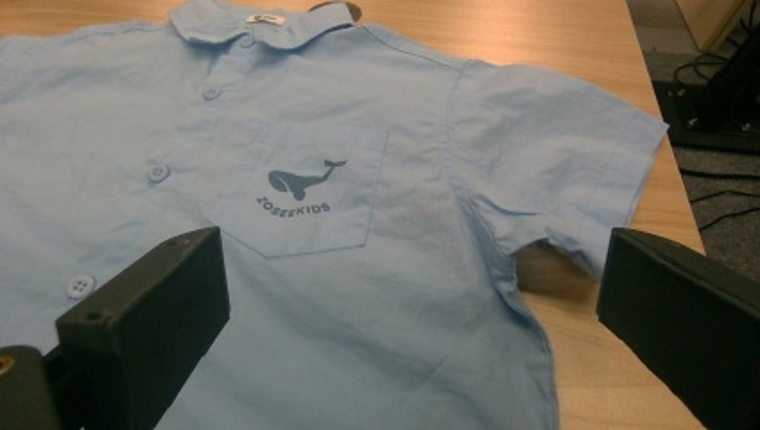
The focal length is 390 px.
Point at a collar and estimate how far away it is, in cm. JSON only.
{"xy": [210, 22], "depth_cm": 33.8}
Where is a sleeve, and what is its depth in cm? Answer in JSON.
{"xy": [552, 144], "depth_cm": 23.7}
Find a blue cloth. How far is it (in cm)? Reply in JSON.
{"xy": [380, 160], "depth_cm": 23.2}
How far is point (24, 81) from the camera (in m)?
0.297
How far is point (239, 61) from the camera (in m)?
0.303
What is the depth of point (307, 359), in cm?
16.9
